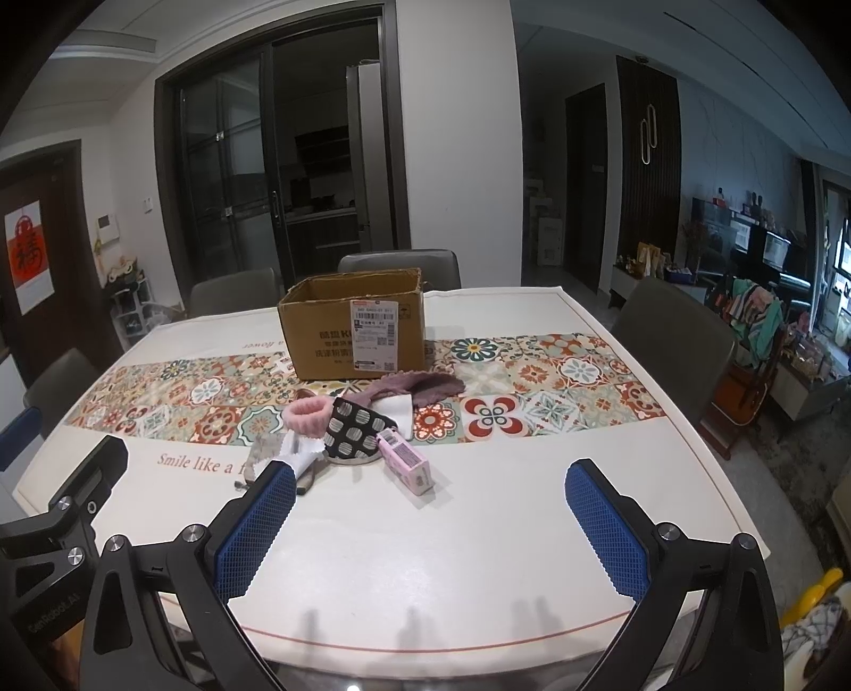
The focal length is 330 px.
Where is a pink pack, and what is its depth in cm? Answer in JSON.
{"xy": [403, 462], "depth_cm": 33.3}
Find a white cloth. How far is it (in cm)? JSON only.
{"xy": [299, 455], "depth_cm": 36.6}
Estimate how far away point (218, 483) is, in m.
0.361
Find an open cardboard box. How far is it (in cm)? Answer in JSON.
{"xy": [355, 330], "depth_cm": 50.0}
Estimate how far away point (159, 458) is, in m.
0.389
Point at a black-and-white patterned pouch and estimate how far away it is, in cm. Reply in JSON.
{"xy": [355, 429], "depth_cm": 38.0}
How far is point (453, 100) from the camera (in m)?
1.193
